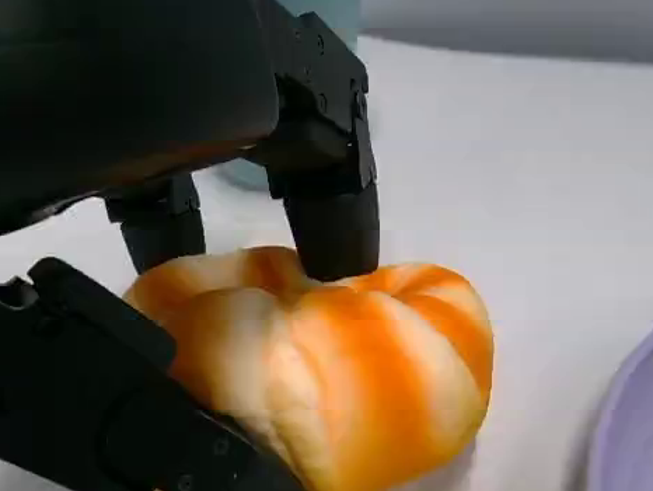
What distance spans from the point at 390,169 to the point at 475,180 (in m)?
0.039

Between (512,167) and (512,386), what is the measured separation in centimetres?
12.2

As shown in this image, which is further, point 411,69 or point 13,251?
point 411,69

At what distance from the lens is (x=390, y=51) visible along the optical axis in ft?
1.217

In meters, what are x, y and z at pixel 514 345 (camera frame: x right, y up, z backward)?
(0.063, -0.034, -0.187)

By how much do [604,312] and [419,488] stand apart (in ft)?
0.310

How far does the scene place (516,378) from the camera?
17.8 centimetres

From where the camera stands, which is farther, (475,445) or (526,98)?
(526,98)

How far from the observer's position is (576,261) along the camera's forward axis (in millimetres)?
216

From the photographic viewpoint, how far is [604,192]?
0.247 m

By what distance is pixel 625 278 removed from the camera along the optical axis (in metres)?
0.209

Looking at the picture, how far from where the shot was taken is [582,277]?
210mm

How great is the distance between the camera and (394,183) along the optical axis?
0.848ft

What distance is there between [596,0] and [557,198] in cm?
20.2

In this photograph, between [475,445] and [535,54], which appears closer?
[475,445]

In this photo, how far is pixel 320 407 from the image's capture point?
11.0 centimetres

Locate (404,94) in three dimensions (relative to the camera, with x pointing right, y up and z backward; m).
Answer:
(0.044, 0.086, -0.323)

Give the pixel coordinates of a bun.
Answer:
(342, 361)
